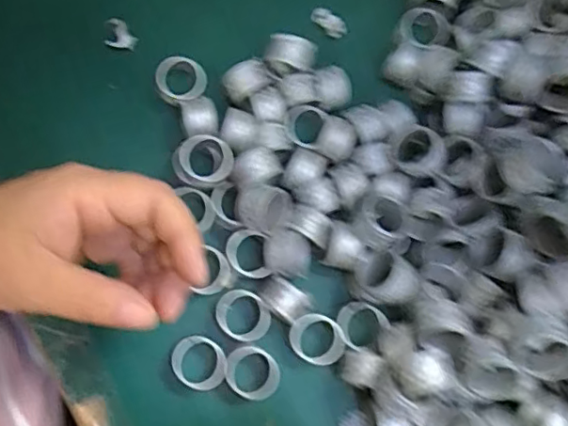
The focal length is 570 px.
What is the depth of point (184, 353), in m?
0.32
